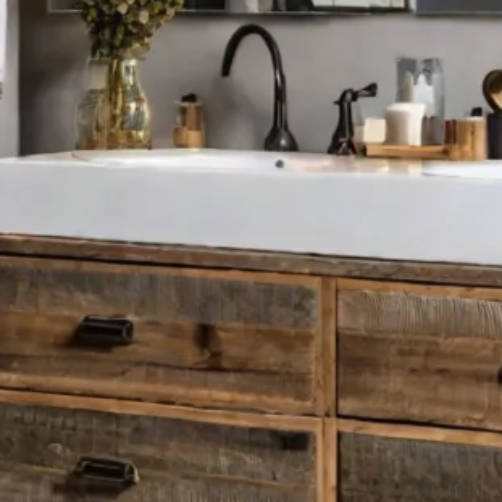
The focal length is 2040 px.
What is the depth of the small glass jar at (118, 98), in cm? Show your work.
Endpoints: (112, 61), (112, 150)
Real size ≈ 14.5 cm
Apparent size = 150 − 61 = 89 px
Distance from the camera = focal length × real size / apparent size = 2040 × 14.5 / 89 = 332.4 cm
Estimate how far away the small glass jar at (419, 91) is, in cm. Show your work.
Endpoints: (426, 58), (426, 145)
Real size ≈ 13.8 cm
Apparent size = 145 − 58 = 87 px
Distance from the camera = focal length × real size / apparent size = 2040 × 13.8 / 87 = 323.6 cm
